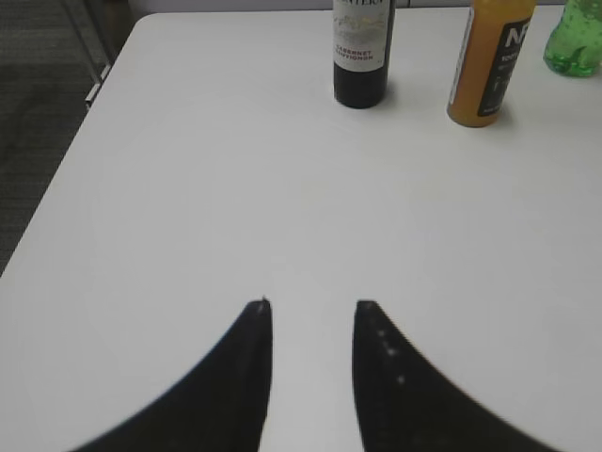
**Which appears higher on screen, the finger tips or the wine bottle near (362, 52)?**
the wine bottle near (362, 52)

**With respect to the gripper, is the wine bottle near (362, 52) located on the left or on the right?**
right

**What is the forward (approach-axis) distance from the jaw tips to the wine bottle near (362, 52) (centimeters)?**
approx. 41 centimeters

